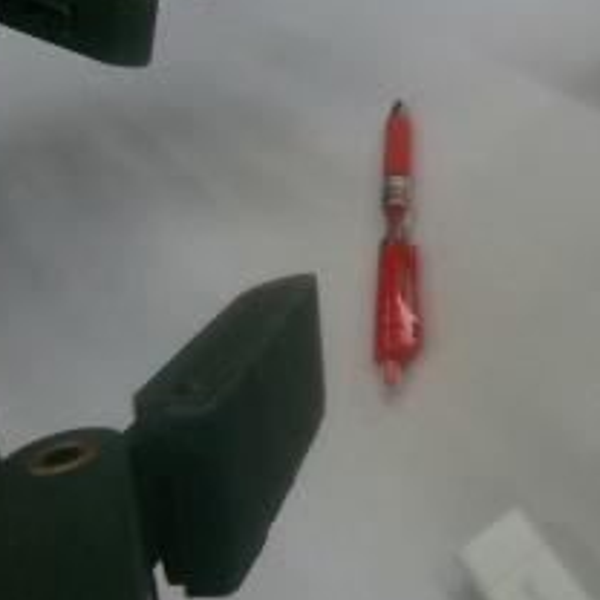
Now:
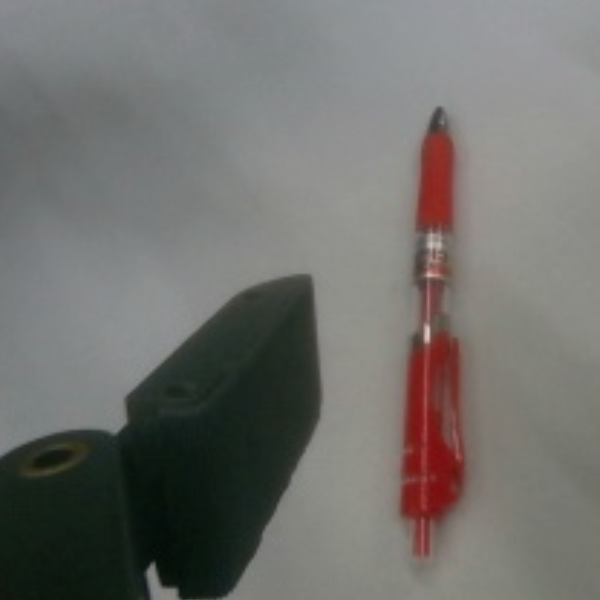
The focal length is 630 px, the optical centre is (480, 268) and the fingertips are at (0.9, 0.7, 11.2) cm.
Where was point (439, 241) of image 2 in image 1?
[400, 181]
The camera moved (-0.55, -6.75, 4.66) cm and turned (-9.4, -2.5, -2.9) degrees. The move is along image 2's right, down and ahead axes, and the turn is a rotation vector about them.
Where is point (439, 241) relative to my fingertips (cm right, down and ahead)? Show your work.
Same point in image 1: (400, 181)
Lens distortion: small
With the camera's turn undone = (400, 181) rotated by (9.4, 2.5, 2.9) degrees = (433, 69)
Parallax in y = 69 - 241 = -172 px
Pixels from centre = 69 - 268 = -199 px
Depth = (focal length · move down - pixels from centre · move ahead) / parallax = (630 · (-6.75) - (-199) · 4.66) / (-172) = (-4252.5 - (-927.34)) / (-172) = -3325.16 / (-172) = 19.3 cm
Right of the camera = (x - centre x) · depth / focal length = (439 - 480) · 19.3 / 630 = -1.3 cm
Down from the camera = (y - centre y) · depth / focal length = (241 - 268) · 19.3 / 630 = -0.8 cm
Offset = (right, down, depth) - fingertips = (-1.3, -0.8, 19.3) - (0.9, 0.7, 11.2) = (-2.2, -1.5, 8.1) cm
Between the fingers? no
